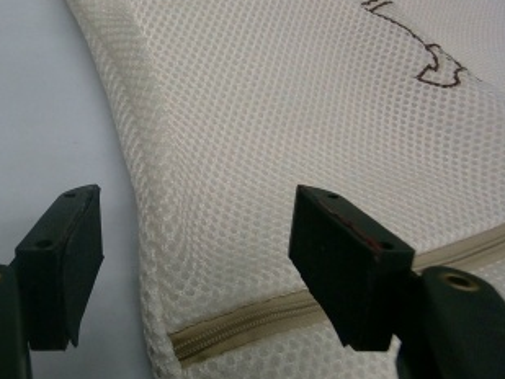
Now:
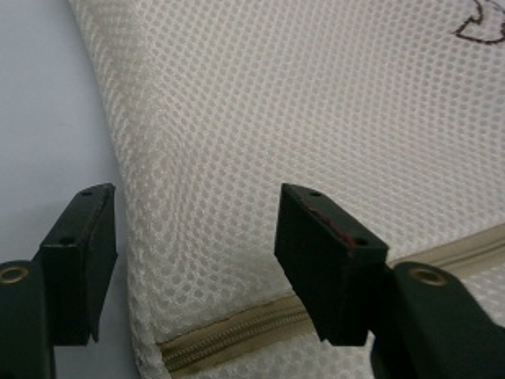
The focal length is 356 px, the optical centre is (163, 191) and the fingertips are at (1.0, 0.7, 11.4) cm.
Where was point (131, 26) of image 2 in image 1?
[142, 59]
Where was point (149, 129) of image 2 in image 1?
[159, 145]
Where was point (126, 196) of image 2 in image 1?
[138, 203]
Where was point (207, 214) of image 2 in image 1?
[210, 222]
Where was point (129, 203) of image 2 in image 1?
[142, 209]
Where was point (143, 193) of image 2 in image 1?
[154, 200]
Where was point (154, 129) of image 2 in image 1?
[164, 146]
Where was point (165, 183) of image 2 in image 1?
[175, 192]
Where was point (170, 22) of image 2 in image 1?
[175, 58]
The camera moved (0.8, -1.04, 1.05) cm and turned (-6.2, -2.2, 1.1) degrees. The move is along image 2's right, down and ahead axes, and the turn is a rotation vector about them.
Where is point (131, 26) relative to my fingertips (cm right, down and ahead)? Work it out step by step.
Same point in image 1: (142, 59)
Lens distortion: small
With the camera's turn undone = (142, 59) rotated by (6.2, 2.2, -1.1) degrees = (152, 14)
Parallax in x = 152 − 131 = 21 px
Pixels from centre = 152 − 163 = -11 px
Depth = (focal length × move right − pixels from centre × move ahead) / parallax = (356 × 0.8 − (-11) × 1.05) / 21 = (284.8 − (-11.55)) / 21 = 296.35 / 21 = 14.1 cm
Right of the camera = (x − centre x) × depth / focal length = (131 − 163) × 14.1 / 356 = -1.3 cm
Down from the camera = (y − centre y) × depth / focal length = (26 − 191) × 14.1 / 356 = -6.5 cm
From the fingertips = (right, down, depth) − fingertips = (-1.3, -6.5, 14.1) − (1.0, 0.7, 11.4) = (-2.3, -7.2, 2.7) cm
Between the fingers? no
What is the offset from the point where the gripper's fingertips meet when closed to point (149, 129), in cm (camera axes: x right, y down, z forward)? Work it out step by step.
Same point in image 1: (159, 145)
Lens distortion: small
With the camera's turn undone = (159, 145) rotated by (6.2, 2.2, -1.1) degrees = (171, 105)
Parallax in y = 105 − 129 = -24 px
Pixels from centre = 105 − 191 = -86 px
Depth = (focal length × move down − pixels from centre × move ahead) / parallax = (356 × (-1.04) − (-86) × 1.05) / (-24) = (-370.24 − (-90.3)) / (-24) = -279.94 / (-24) = 11.7 cm
Right of the camera = (x − centre x) × depth / focal length = (149 − 163) × 11.7 / 356 = -0.5 cm
Down from the camera = (y − centre y) × depth / focal length = (129 − 191) × 11.7 / 356 = -2.0 cm
From the fingertips = (right, down, depth) − fingertips = (-0.5, -2.0, 11.7) − (1.0, 0.7, 11.4) = (-1.5, -2.7, 0.3) cm
Between the fingers? no
